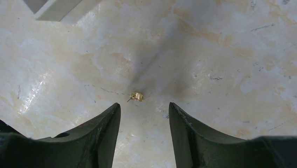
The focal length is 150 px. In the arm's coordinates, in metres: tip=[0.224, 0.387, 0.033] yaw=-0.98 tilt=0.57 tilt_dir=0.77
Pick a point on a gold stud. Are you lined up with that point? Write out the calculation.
Gold stud: pixel (136, 96)
Spot straight below the gripper: (146, 99)
Gap right in the picture ≈ -0.010 m
Gap up in the picture ≈ 0.003 m
Picture right, in the arm's axes = (cos(yaw), sin(yaw)) = (cos(-0.98), sin(-0.98)) = (0.557, -0.830)
Picture up, in the arm's axes = (-sin(yaw), cos(yaw)) = (0.830, 0.557)
Move = gap right × picture right + gap up × picture up = -0.010 × (0.557, -0.830) + 0.003 × (0.830, 0.557) = (-0.003, 0.010) m
New position = tip + move = (0.224, 0.387) + (-0.003, 0.010) = (0.221, 0.397) m
Distance to move = √((-0.003)² + 0.010²) = 0.010 m
Lined up (within 0.02 m)? 0.010 < 0.02, so yes
